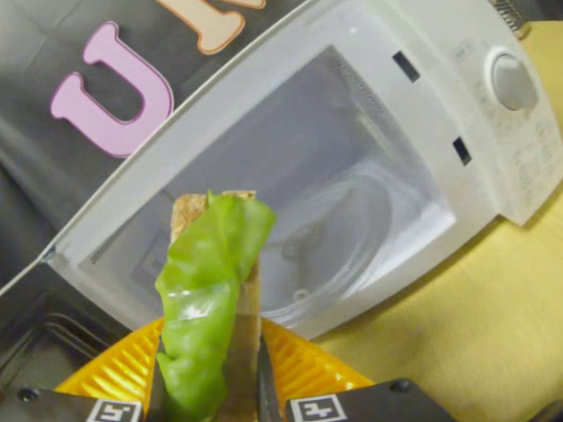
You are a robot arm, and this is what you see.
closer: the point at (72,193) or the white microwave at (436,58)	white microwave at (436,58)
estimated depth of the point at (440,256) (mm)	231
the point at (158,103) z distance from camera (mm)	567
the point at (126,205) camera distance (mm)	185
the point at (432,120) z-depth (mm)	176
